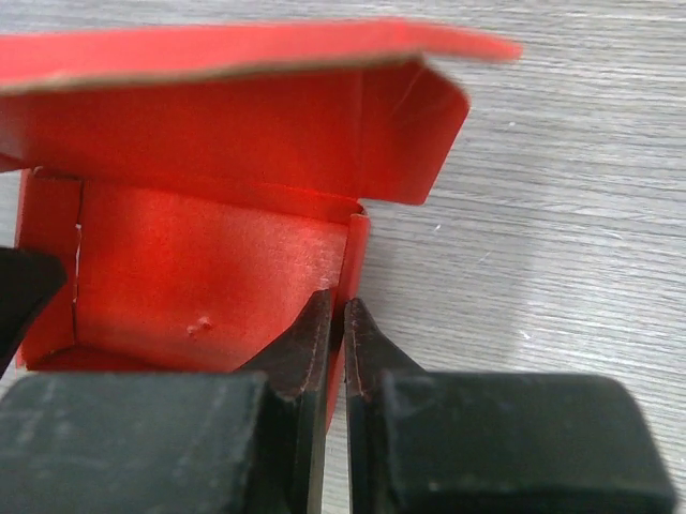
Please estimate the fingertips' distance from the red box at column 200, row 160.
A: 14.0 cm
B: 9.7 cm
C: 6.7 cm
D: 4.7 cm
C
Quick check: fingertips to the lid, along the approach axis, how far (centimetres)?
0.5 cm
